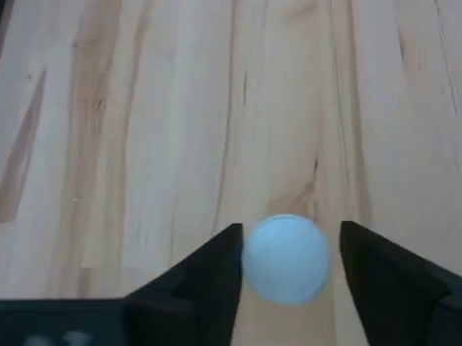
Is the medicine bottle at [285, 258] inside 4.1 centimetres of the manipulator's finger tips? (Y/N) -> Y.
